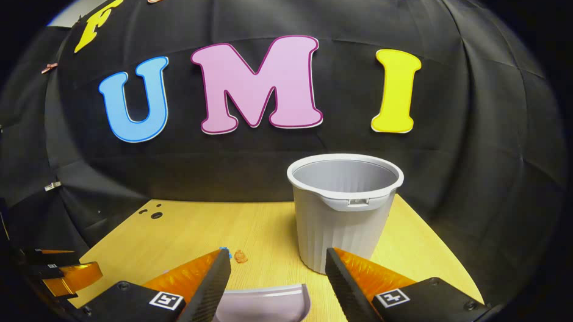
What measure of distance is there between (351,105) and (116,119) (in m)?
0.783

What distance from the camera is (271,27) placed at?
0.420 meters

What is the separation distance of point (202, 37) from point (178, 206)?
699mm

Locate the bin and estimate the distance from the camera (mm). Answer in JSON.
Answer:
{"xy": [343, 211], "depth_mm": 276}

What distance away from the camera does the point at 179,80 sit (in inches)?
18.71

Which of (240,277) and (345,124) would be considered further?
(345,124)

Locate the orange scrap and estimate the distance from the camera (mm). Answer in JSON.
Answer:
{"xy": [240, 257], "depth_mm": 412}

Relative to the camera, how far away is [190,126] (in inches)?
21.25

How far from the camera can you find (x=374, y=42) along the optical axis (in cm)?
43.8

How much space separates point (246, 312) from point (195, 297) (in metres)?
0.313

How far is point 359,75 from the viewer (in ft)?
1.599

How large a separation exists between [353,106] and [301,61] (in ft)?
0.667

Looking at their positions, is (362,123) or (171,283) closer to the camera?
(171,283)

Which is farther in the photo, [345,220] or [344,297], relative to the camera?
[345,220]

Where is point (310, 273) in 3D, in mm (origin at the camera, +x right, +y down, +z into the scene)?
(59, 286, 370)

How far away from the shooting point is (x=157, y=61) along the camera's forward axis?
0.431 meters

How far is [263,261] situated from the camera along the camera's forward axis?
41.8 centimetres

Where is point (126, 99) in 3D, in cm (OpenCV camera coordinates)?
(-53.2, -24.4, 46.4)

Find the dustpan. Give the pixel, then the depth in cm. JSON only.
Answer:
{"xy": [264, 311], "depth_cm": 26.4}

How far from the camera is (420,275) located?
28.9cm
